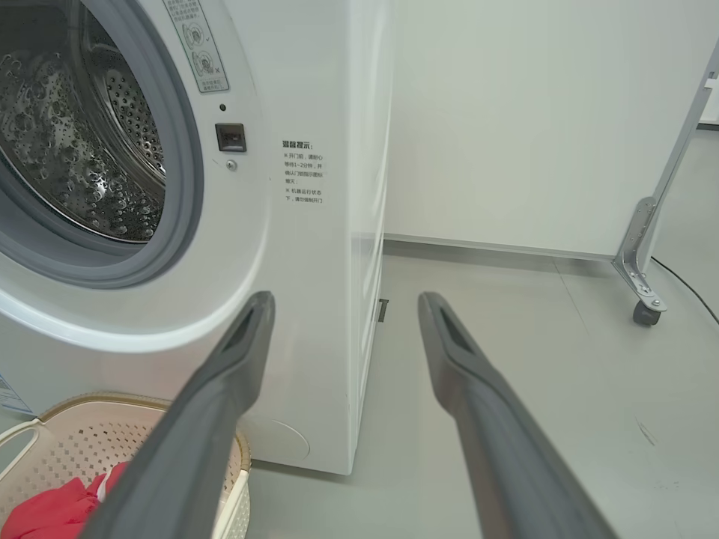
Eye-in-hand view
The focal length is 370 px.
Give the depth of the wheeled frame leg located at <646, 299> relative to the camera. Around 0.780 m.
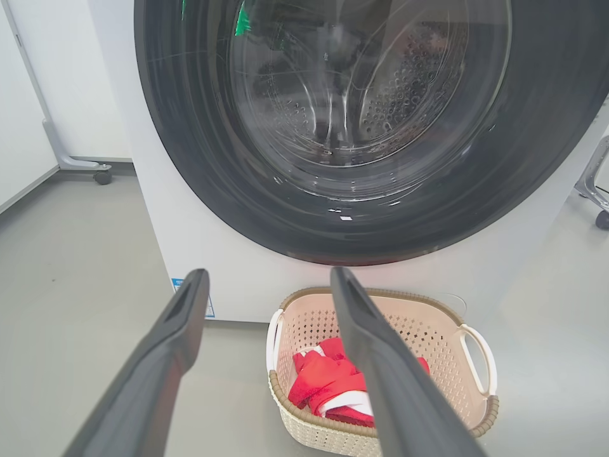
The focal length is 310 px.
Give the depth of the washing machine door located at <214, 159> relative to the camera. Around 0.360 m.
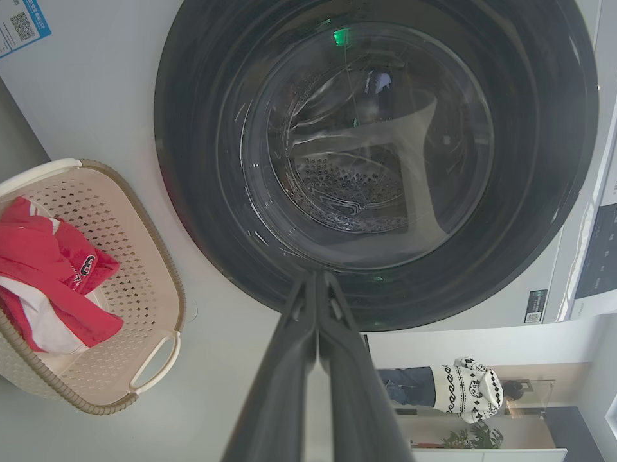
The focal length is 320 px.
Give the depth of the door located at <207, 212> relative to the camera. Around 0.379 m.
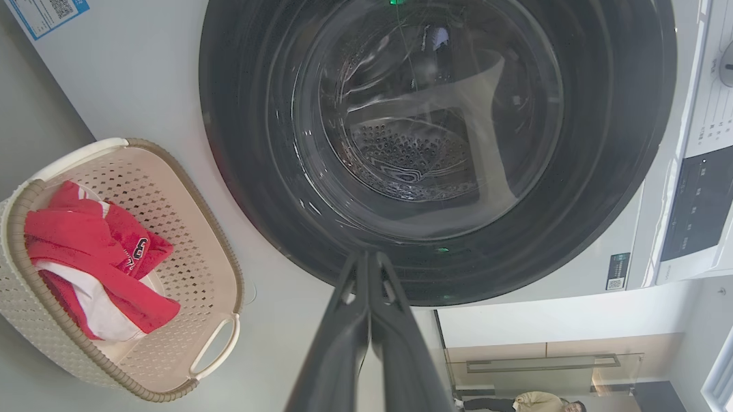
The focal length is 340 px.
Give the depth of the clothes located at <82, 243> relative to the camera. Around 0.306 m.
